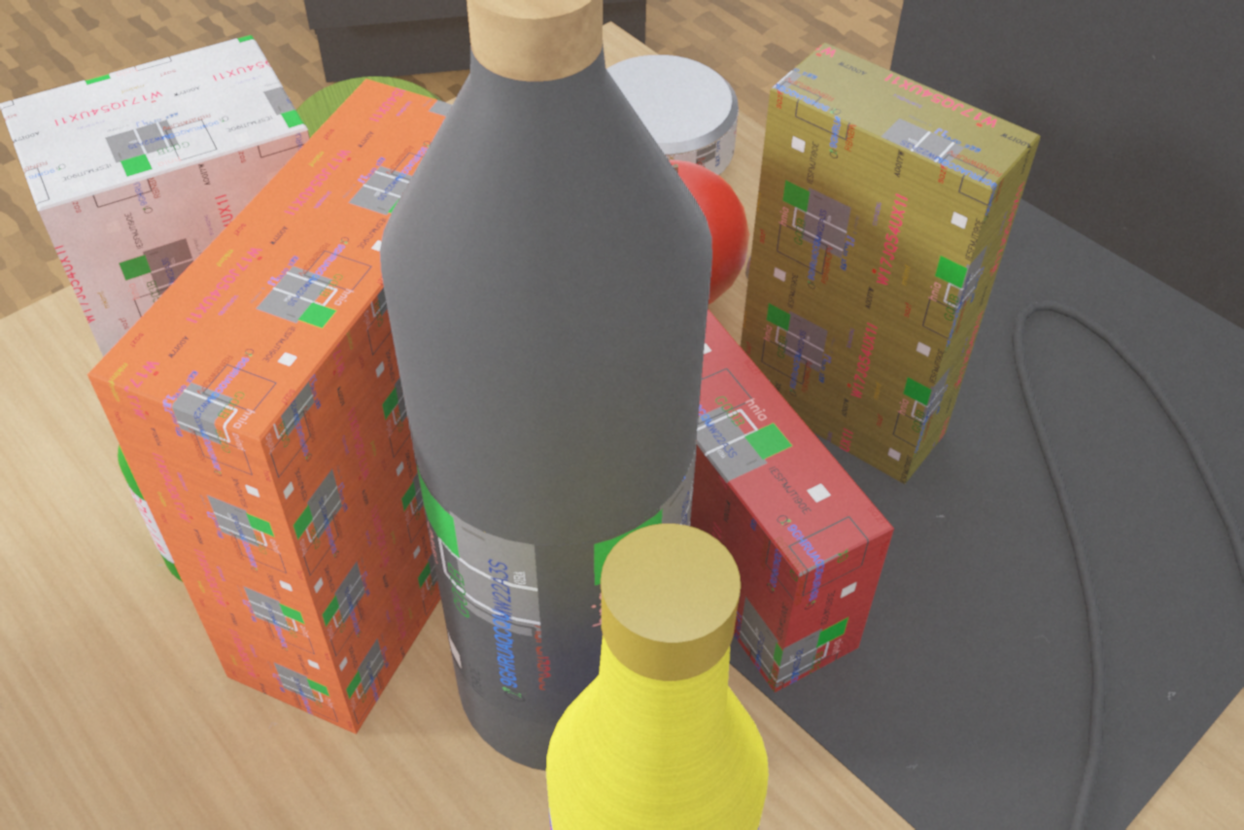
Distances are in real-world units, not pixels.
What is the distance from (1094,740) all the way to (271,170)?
378mm

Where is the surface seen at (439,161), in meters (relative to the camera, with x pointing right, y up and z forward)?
(-0.044, 0.061, 0.315)

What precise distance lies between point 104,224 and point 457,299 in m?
0.210

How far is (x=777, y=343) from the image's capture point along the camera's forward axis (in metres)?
0.579

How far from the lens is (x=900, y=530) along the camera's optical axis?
1.870ft

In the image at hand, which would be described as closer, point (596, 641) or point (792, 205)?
point (596, 641)

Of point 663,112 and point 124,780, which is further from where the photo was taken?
point 663,112

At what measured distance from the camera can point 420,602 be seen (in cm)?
52.5

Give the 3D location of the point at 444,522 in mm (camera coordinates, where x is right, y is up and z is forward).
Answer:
(-54, -32, 396)

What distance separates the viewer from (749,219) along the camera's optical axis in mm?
698

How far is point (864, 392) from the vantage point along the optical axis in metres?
0.562

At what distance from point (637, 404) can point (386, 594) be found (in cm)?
18.7

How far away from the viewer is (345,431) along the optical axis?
41.3cm

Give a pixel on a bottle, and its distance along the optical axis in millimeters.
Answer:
(543,355), 318 millimeters

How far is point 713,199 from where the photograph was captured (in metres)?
0.610

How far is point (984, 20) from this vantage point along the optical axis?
0.992 meters

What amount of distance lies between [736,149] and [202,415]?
0.434 meters

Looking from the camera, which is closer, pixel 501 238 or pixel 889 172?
pixel 501 238
